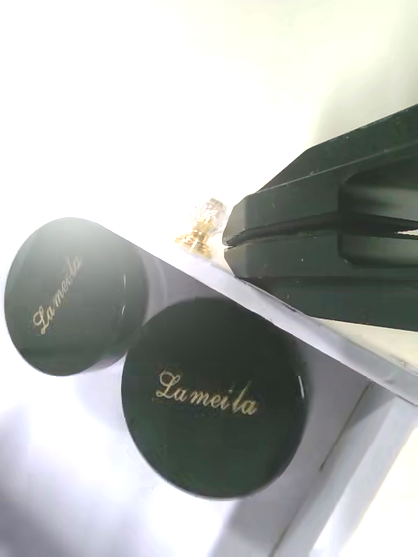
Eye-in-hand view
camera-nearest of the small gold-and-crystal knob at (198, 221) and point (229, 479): point (229, 479)
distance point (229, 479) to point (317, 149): 0.080 meters
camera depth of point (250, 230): 0.073 meters
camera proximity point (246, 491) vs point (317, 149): point (317, 149)
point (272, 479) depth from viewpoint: 0.082 meters
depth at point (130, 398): 0.102 meters
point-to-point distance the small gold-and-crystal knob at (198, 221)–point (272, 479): 0.087 meters
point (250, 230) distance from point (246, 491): 0.065 meters
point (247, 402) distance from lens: 0.086 meters
